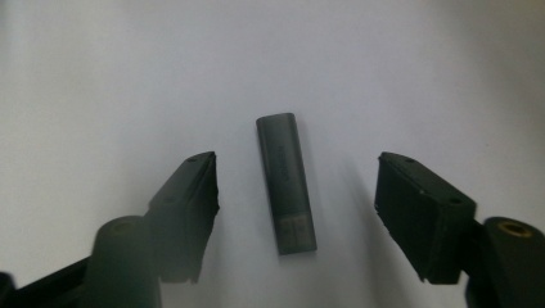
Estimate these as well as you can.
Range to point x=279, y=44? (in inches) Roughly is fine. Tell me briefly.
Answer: The depth of point x=279, y=44 is 6in.
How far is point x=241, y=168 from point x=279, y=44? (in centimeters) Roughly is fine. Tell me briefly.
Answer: As the crow flies, point x=241, y=168 to point x=279, y=44 is 7cm.
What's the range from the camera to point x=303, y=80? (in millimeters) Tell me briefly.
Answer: Point x=303, y=80 appears at a camera distance of 143mm.
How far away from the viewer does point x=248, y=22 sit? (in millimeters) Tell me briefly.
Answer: Point x=248, y=22 lies at roughly 159mm from the camera.
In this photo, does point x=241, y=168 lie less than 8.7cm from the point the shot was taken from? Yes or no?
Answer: no
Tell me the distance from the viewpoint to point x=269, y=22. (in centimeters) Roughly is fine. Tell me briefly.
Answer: The camera is separated from point x=269, y=22 by 16cm.
